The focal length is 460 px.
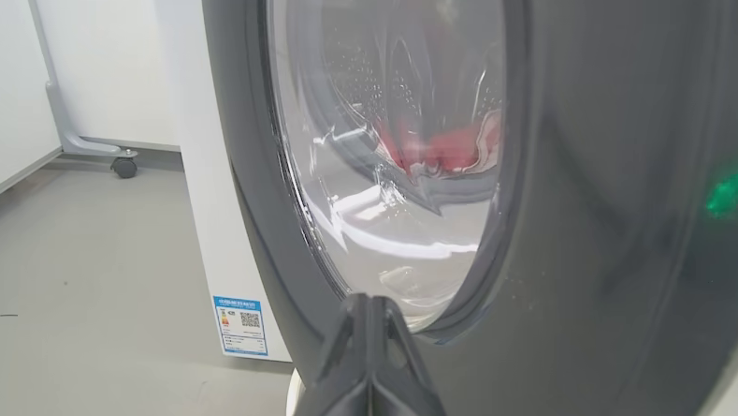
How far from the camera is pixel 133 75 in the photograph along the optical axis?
95.1 cm

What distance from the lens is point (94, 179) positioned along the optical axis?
1049mm

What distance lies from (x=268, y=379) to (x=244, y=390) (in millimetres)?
34

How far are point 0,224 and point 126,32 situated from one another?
45.2cm

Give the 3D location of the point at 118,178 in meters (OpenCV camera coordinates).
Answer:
(-0.575, -0.066, 1.055)

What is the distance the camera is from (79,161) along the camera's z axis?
1094 millimetres

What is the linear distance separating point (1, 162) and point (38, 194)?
5.07 inches

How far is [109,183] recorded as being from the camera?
1037 mm

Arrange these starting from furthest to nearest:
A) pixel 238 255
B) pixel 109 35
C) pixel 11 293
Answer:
pixel 109 35 → pixel 11 293 → pixel 238 255

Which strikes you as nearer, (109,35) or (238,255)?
(238,255)

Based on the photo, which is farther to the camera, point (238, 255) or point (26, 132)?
point (26, 132)

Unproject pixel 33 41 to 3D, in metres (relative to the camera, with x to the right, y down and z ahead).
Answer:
(-0.670, -0.332, 0.915)

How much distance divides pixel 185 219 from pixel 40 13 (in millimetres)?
499

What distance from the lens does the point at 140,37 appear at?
0.91 meters

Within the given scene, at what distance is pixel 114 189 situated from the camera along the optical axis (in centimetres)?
101.1

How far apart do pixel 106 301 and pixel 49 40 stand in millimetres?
580

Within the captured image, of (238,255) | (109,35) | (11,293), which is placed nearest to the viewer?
(238,255)

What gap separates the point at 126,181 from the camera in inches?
41.27

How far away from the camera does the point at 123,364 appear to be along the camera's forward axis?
626 mm

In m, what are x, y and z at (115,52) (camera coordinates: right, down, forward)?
(-0.510, -0.311, 0.932)

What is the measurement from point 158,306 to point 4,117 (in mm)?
507

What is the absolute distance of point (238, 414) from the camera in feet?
1.86
